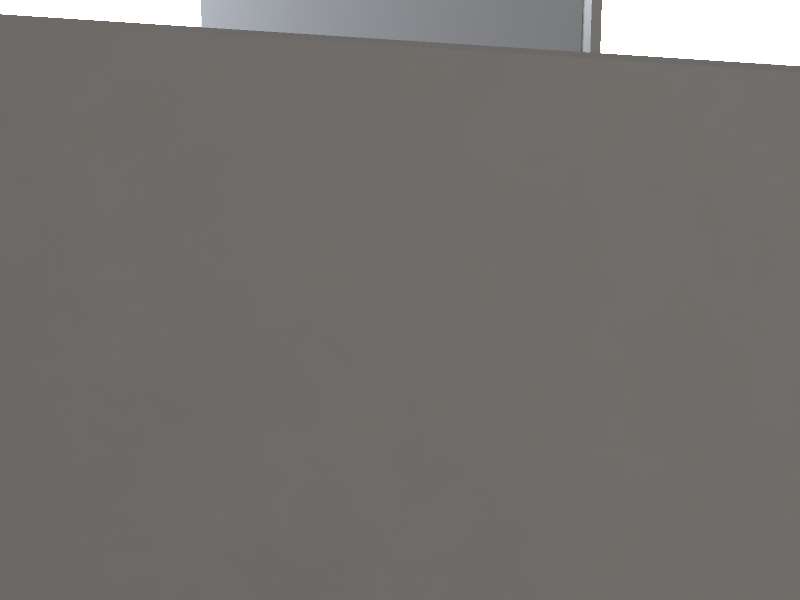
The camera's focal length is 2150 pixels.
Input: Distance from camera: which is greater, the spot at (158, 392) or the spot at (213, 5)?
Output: The spot at (213, 5).
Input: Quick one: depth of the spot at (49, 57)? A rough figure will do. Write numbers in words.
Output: Five feet.
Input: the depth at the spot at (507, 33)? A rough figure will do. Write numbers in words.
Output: Five feet.
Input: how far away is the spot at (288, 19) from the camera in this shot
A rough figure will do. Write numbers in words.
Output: Six feet.
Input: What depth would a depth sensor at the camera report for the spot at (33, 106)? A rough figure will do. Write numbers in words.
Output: Five feet.
